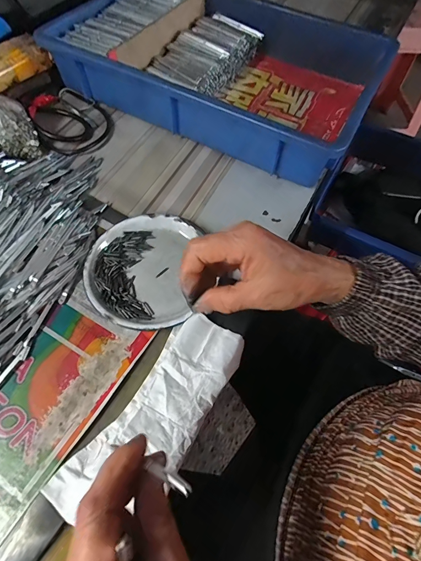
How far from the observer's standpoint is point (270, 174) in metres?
0.432

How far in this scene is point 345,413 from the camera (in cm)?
36.2

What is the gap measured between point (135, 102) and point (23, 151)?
0.523ft

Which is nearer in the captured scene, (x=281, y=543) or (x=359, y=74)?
(x=281, y=543)

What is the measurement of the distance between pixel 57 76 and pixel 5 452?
501 mm

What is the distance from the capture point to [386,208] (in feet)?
1.893

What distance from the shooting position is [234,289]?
10.03 inches

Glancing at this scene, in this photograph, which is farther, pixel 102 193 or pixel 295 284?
pixel 102 193

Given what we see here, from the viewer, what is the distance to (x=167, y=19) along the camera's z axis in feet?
1.622

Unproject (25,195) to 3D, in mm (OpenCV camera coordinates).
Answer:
(-195, -90, 346)

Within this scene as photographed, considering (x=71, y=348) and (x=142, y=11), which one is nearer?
(x=71, y=348)

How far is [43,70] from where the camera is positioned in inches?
18.50

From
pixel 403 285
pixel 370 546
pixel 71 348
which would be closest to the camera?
pixel 370 546

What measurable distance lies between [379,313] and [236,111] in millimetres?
264

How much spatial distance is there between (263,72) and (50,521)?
0.647m

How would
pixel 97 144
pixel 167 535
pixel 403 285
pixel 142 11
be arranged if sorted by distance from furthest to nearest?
pixel 142 11 > pixel 97 144 > pixel 403 285 > pixel 167 535

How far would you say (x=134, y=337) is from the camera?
0.313 m

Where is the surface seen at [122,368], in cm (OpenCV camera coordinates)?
(-7.8, 7.9, 29.5)

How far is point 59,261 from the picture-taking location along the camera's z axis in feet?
1.102

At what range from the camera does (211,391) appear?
0.282 m

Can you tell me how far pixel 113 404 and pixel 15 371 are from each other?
94 mm

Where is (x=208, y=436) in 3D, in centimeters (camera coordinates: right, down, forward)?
(-0.5, 40.6, 86.4)

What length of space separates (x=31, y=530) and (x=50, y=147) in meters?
0.412
